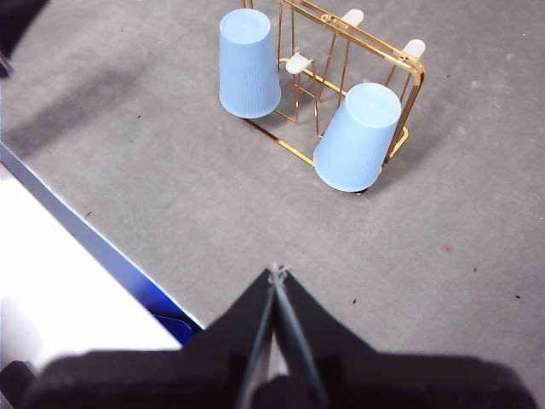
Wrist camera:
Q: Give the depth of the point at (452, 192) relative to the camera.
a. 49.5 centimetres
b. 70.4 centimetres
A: a
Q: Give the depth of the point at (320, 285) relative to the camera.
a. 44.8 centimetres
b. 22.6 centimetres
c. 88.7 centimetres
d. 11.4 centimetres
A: a
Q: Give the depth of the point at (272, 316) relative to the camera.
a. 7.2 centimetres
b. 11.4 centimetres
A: b
